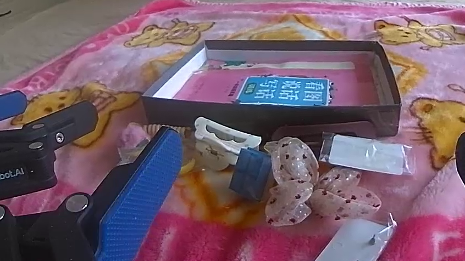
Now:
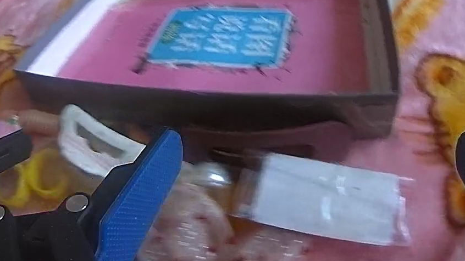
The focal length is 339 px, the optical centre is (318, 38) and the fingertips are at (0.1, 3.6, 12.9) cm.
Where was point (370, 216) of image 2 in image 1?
[390, 161]
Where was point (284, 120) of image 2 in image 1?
[338, 120]
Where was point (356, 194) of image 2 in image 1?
[381, 151]
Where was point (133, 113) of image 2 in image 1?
[239, 123]
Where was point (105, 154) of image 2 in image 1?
[232, 141]
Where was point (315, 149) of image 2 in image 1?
[357, 134]
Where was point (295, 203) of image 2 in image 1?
[350, 155]
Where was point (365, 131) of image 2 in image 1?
[382, 131]
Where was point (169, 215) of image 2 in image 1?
[289, 153]
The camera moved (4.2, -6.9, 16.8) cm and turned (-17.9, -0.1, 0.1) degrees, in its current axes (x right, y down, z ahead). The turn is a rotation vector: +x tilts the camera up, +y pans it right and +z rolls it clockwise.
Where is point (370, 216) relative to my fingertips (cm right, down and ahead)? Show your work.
Same point in image 1: (390, 161)
Lens distortion: large, but it mostly cancels out here
With the camera's turn undone = (390, 161) rotated by (17.9, 0.1, -0.1) degrees = (386, 50)
Disparity in y = 50 - 216 = -166 px
Pixels from centre = 50 - 38 = 12 px
Depth = (focal length × move down - pixels from centre × move ahead) / disparity = (339 × (-6.9) - 12 × 16.8) / (-166) = (-2339.1 - 201.6) / (-166) = -2540.7 / (-166) = 15.3 cm
Right of the camera ≈ 2.7 cm
Down from the camera ≈ 9.0 cm
From the fingertips = (right, down, depth) - fingertips = (2.7, 9.0, 15.3) - (0.1, 3.6, 12.9) = (2.6, 5.4, 2.4) cm
Between the fingers? no
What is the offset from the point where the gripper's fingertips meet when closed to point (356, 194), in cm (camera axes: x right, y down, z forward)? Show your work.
Same point in image 1: (381, 151)
Lens distortion: large, but it mostly cancels out here
With the camera's turn undone = (381, 151) rotated by (17.9, 0.1, -0.1) degrees = (378, 41)
Disparity in y = 41 - 194 = -153 px
Pixels from centre = 41 - 38 = 3 px
Depth = (focal length × move down - pixels from centre × move ahead) / disparity = (339 × (-6.9) - 3 × 16.8) / (-153) = (-2339.1 - 50.4) / (-153) = -2389.5 / (-153) = 15.6 cm
Right of the camera ≈ 1.9 cm
Down from the camera ≈ 7.8 cm
From the fingertips = (right, down, depth) - fingertips = (1.9, 7.8, 15.6) - (0.1, 3.6, 12.9) = (1.8, 4.2, 2.7) cm
Between the fingers? no
